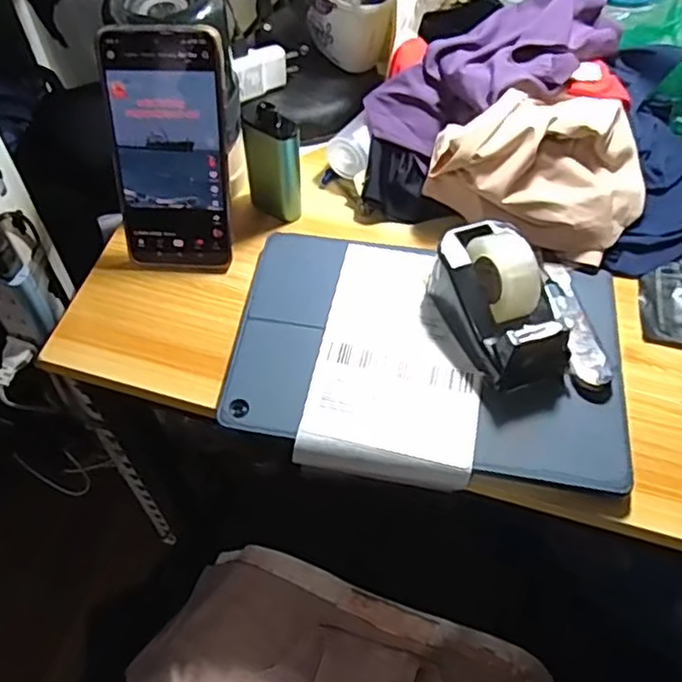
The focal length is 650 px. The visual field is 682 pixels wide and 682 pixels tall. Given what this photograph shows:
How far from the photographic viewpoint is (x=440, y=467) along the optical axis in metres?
0.393

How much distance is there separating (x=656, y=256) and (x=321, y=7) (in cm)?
32.7

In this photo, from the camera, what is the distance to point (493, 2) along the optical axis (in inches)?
19.37

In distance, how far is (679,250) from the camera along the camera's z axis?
18.97 inches

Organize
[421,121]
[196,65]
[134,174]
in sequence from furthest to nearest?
[421,121], [134,174], [196,65]

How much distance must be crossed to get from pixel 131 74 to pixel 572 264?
1.046 feet

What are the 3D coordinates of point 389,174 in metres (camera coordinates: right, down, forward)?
(0.035, -0.126, 0.494)

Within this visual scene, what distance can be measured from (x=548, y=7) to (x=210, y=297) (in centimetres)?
31.6

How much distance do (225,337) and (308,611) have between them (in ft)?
0.670

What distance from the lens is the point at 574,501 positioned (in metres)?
0.396

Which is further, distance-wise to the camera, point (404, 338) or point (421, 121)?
point (421, 121)

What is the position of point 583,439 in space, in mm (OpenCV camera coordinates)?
(139, 57, 402)

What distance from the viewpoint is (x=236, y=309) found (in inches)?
18.19

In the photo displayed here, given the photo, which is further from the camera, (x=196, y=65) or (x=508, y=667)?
(x=508, y=667)

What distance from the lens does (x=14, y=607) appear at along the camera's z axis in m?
1.008

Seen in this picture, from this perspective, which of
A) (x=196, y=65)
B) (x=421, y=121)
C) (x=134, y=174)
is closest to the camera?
(x=196, y=65)

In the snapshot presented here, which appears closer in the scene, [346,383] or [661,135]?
[346,383]

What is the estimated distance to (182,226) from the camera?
1.494ft

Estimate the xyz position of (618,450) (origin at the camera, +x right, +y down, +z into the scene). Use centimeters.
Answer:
(15.7, 6.2, 39.7)

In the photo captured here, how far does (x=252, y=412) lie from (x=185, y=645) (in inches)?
7.74

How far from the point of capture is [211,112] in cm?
40.3

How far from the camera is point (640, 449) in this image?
41.1 centimetres

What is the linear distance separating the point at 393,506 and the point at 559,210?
0.966 feet
